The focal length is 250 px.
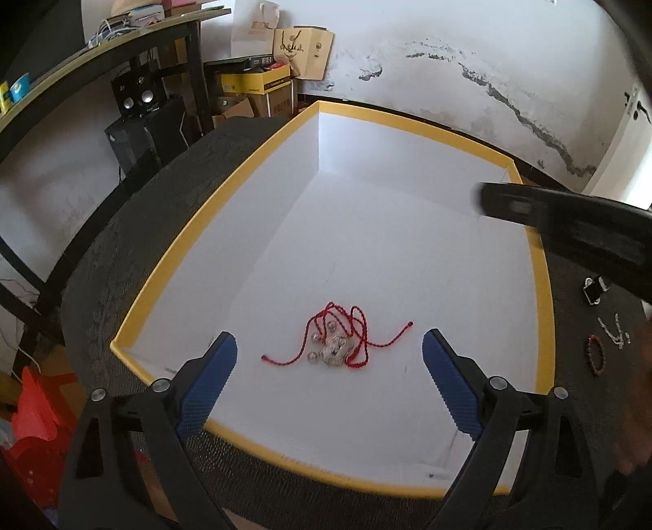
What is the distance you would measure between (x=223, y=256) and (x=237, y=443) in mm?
142

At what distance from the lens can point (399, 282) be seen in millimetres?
242

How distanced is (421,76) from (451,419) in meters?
1.566

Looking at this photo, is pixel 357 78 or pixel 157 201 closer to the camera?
pixel 157 201

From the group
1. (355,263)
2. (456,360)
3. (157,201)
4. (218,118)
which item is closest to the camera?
(456,360)

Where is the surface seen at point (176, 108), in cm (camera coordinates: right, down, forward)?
(-57.2, -59.3, 68.8)

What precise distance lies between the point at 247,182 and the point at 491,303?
24.8 cm

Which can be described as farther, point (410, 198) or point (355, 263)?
point (410, 198)

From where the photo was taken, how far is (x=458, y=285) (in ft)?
0.792

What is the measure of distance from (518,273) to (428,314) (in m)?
0.096

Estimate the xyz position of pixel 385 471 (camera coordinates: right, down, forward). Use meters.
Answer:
(0.047, 0.165, 0.143)

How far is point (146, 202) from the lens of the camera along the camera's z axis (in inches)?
11.96

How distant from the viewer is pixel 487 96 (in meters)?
0.968

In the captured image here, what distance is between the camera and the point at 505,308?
176mm

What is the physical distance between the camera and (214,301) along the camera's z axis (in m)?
0.192

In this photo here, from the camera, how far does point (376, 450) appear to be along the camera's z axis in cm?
15.6

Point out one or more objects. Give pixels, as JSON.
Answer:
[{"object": "yellow-rimmed white box", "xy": [544, 285]}, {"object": "dark red bead bracelet", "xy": [595, 354]}, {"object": "red cord necklace", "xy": [338, 341]}]

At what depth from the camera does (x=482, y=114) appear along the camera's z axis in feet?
3.527
